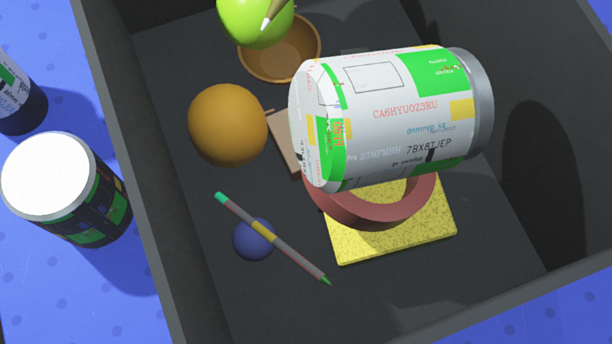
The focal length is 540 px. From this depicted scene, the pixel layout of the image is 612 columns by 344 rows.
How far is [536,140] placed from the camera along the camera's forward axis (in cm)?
43.8

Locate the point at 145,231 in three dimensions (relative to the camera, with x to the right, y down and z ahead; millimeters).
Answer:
(-85, 32, 289)

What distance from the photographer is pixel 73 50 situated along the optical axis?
58.0 cm

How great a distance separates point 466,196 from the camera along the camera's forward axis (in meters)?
0.52

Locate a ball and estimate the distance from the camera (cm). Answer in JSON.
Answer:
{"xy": [252, 241], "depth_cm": 46.8}

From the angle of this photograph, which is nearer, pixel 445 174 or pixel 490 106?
pixel 490 106

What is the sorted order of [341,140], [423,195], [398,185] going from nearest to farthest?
1. [341,140]
2. [423,195]
3. [398,185]

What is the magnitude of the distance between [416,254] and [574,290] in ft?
0.48

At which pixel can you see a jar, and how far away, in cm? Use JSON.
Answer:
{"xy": [388, 115], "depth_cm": 32.2}

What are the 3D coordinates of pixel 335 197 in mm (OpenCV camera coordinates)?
(21, 18, 387)

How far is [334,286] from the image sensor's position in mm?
494

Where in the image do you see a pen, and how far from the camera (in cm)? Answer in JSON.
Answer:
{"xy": [273, 239], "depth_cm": 45.4}

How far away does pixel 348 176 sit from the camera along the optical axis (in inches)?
12.98

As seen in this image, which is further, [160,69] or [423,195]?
[160,69]

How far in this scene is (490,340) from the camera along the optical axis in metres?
0.48

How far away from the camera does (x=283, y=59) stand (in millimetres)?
569

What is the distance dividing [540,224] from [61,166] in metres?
0.40

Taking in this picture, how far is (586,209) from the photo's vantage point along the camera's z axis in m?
0.41

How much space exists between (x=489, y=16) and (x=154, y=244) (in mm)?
319

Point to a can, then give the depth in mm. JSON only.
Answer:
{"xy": [65, 190], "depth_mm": 412}

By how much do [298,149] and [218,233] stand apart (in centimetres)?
17.0
